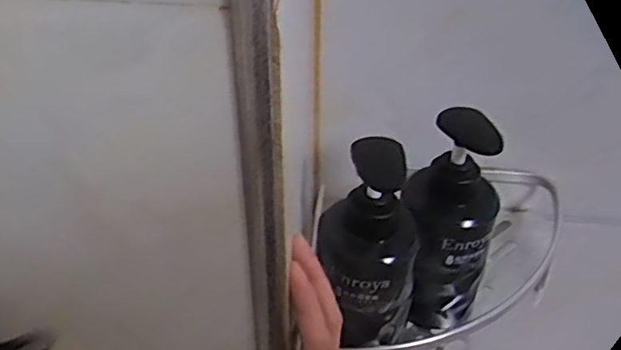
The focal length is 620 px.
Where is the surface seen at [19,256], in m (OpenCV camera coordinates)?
(-0.156, 0.044, 0.332)

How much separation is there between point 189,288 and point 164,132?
0.330 ft

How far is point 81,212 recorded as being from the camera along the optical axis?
31.0cm

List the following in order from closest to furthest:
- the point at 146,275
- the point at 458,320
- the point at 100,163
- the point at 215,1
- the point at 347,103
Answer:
the point at 215,1 → the point at 100,163 → the point at 146,275 → the point at 458,320 → the point at 347,103

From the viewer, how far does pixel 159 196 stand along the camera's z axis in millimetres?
297

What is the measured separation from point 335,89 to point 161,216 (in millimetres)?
303

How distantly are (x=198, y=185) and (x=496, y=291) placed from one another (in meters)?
0.332

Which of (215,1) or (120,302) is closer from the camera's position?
(215,1)

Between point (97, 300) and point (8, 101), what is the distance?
12.7cm

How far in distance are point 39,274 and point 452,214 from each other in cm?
26.3

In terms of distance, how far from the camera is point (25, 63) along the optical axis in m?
0.265

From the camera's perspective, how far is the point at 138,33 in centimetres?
24.7

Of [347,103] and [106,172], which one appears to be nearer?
[106,172]

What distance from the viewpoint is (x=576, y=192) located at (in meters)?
0.592

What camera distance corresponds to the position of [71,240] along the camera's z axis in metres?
0.323

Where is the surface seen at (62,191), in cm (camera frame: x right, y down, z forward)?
(-12.2, 0.8, 30.4)

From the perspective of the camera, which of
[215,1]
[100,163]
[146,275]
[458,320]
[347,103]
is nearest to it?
[215,1]

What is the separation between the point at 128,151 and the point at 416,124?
34.3 cm

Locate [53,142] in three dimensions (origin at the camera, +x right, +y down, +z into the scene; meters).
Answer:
(-0.120, -0.015, 0.288)

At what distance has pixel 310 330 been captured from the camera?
0.346m

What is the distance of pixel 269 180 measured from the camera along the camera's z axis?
28.5cm

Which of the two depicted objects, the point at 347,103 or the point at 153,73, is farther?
the point at 347,103

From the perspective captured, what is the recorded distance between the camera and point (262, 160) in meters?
0.276
